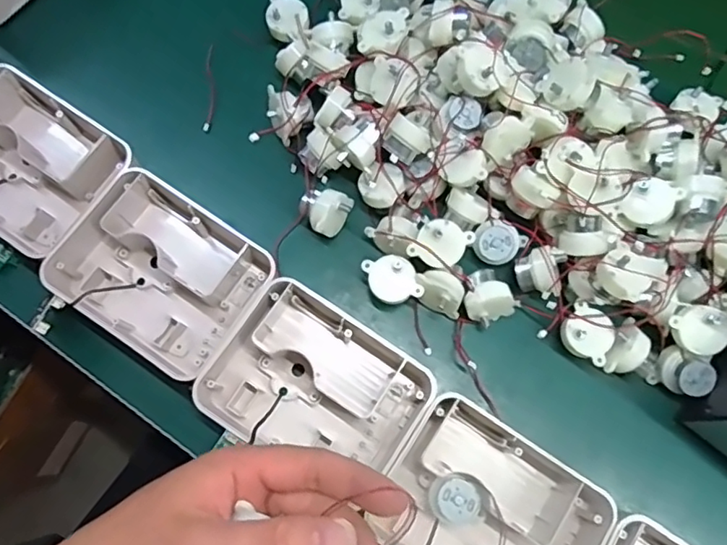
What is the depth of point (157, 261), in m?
0.37
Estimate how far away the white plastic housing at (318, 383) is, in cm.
37.4
